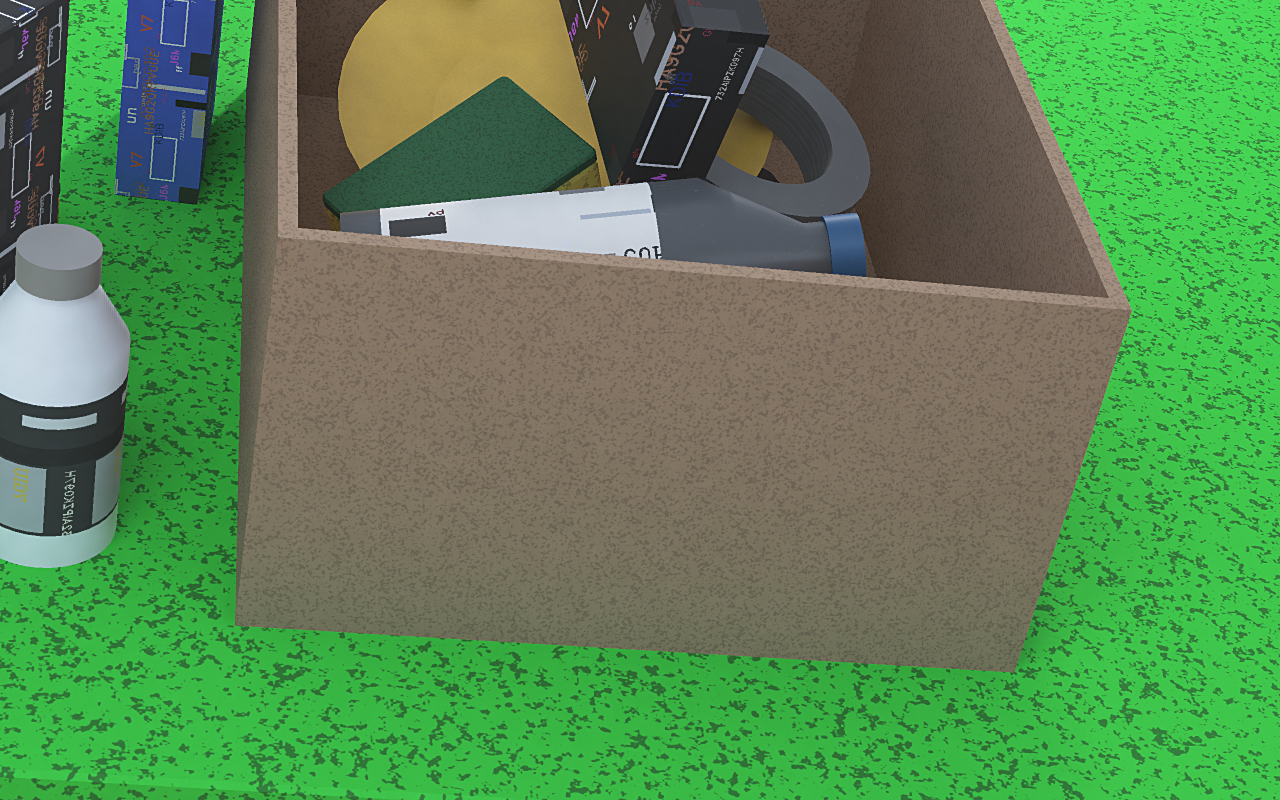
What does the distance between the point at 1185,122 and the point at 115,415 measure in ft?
2.273

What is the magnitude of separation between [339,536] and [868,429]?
19.4cm

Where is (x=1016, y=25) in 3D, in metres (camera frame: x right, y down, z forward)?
(0.210, -0.209, 1.536)

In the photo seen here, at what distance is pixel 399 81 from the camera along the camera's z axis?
47.99 inches

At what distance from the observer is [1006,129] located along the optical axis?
3.633ft

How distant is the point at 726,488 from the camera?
3.279ft

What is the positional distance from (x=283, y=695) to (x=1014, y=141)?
1.192ft

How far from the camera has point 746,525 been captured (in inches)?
39.79

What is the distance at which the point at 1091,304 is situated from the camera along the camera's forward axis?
97.0 cm

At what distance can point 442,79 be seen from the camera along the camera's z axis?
1.230 meters

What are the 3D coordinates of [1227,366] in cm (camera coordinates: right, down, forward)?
(27.3, -1.6, 127.8)

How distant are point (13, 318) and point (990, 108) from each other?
408 millimetres

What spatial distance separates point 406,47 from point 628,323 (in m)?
0.323

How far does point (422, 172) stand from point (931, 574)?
27.3cm

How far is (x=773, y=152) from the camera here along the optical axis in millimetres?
1365

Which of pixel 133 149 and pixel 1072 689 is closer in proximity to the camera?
pixel 1072 689

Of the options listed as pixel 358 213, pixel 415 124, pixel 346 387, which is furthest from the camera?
pixel 415 124

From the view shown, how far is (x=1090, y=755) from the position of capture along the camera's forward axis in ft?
3.396

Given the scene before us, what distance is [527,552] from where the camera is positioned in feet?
3.305

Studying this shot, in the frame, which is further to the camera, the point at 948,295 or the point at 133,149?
the point at 133,149

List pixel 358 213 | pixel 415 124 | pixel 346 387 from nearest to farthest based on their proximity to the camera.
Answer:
pixel 346 387, pixel 358 213, pixel 415 124

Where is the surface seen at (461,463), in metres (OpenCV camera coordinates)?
(-0.064, 0.023, 0.980)
